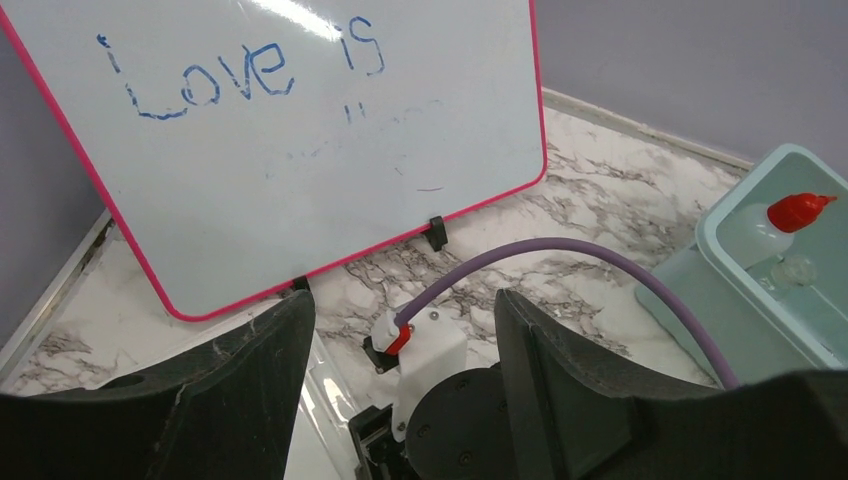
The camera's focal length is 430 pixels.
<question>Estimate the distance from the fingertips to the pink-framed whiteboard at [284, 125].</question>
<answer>Distance is 27.1cm.</answer>
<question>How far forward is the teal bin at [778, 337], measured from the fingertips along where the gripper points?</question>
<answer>9.1cm in the pointing direction.</answer>
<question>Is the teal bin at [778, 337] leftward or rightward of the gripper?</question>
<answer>Right for the teal bin at [778, 337].</answer>
